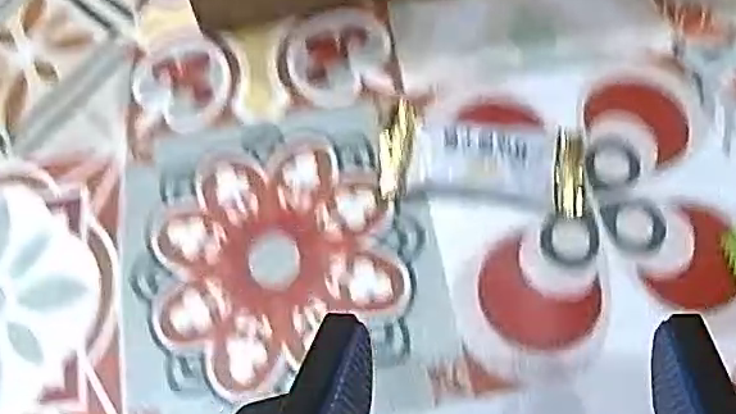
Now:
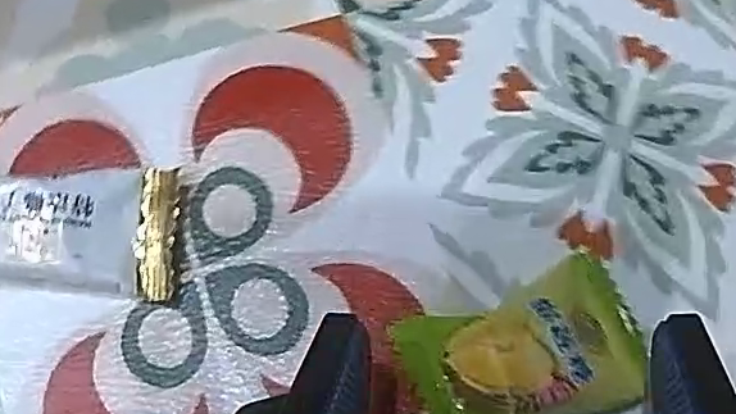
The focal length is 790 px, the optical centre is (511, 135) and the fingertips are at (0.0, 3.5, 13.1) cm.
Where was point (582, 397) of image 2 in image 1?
out of view
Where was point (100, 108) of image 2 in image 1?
[513, 95]
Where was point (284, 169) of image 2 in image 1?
[646, 143]
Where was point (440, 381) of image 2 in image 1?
out of view
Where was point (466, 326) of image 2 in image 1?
out of view
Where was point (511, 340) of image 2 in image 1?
out of view
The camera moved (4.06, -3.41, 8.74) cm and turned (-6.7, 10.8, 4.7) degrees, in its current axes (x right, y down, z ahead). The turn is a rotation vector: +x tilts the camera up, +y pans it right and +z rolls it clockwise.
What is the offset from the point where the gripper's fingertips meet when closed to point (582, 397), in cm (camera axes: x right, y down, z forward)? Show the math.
Match in image 1: out of view, so can't triangulate
Estimated depth ~ 13.1 cm
Right of the camera ~ 1.2 cm
Down from the camera ~ 4.5 cm
From the fingertips = (right, down, depth) - fingertips = (1.2, 4.5, 13.1) - (0.0, 3.5, 13.1) = (1.2, 1.0, 0.0) cm
Between the fingers? maybe
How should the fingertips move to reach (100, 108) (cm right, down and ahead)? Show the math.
Match in image 1: (513, 95)
Lens distortion: too large to triangulate
Estimated depth ~ 15.3 cm
Right of the camera ~ -8.8 cm
Down from the camera ~ -0.6 cm
From the fingertips = (right, down, depth) - fingertips = (-8.8, -0.6, 15.3) - (0.0, 3.5, 13.1) = (-8.8, -4.1, 2.2) cm
Between the fingers? no
